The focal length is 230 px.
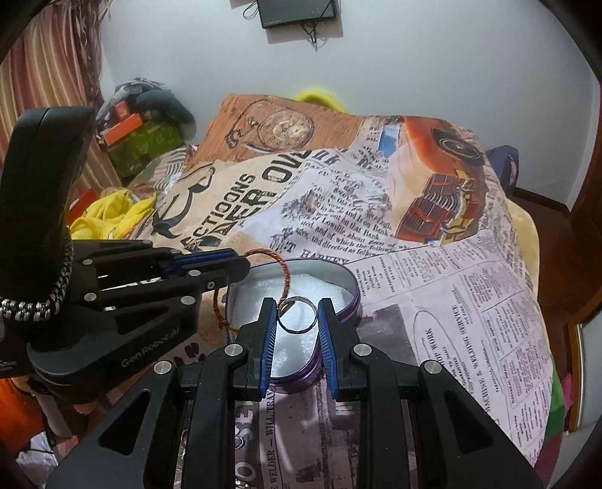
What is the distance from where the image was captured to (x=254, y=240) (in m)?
0.226

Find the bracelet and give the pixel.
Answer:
(284, 277)

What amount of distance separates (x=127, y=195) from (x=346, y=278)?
0.757 metres

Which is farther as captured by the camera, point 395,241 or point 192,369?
point 395,241

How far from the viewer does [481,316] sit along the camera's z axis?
0.139 m

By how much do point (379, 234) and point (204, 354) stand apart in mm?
205

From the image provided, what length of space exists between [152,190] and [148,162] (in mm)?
359

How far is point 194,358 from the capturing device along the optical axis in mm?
161

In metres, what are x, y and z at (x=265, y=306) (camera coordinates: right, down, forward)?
(-0.014, 0.028, 0.110)

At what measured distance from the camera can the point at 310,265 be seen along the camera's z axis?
0.597 feet

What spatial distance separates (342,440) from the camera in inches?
4.07

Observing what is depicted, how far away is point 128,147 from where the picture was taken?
1136 millimetres

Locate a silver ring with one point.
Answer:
(299, 331)

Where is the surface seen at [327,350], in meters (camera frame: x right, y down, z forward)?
(0.014, 0.041, 0.087)

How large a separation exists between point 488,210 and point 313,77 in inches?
46.73

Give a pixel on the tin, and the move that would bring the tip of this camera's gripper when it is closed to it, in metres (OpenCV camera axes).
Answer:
(350, 286), offset (0.039, -0.010, 0.029)

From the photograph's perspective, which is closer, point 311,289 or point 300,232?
point 311,289

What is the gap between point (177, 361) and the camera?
15.4 centimetres

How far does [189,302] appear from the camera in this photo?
9.9 centimetres

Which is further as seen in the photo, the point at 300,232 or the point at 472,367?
the point at 300,232

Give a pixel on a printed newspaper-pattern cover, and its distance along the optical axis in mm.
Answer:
[433,301], 161 mm
